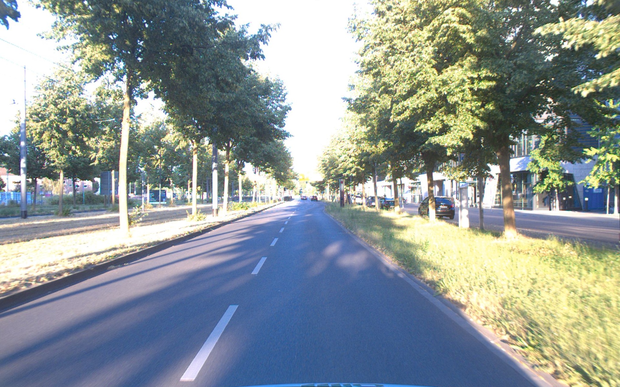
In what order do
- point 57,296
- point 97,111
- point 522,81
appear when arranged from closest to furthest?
point 57,296 < point 522,81 < point 97,111

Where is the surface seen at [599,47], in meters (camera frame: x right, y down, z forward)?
(3.73, -1.78, 6.84)

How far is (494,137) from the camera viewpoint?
17881 millimetres

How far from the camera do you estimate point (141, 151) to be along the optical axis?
48.2 meters

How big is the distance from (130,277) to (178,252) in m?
3.99

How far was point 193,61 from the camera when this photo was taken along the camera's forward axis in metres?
15.8

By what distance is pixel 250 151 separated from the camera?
2119 inches

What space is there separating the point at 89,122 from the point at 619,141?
35.6 meters

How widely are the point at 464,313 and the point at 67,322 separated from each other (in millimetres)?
4948

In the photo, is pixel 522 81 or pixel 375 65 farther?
pixel 375 65

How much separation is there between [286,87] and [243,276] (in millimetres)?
27679

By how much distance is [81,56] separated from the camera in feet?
50.0

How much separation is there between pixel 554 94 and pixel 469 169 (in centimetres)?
648

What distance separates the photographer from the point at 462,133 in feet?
44.3

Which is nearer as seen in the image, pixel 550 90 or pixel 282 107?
pixel 550 90

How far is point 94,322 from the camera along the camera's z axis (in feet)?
20.0

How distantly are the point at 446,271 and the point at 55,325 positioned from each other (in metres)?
6.10

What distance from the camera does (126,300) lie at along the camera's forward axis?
7.46m

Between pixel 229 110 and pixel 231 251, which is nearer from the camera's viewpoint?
pixel 231 251

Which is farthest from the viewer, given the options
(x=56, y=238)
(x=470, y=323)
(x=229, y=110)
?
(x=229, y=110)

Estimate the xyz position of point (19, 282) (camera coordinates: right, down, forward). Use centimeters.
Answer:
(-433, 129, 763)

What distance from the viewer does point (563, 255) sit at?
37.8ft

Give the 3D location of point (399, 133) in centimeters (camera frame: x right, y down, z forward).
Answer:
(398, -254, 2453)
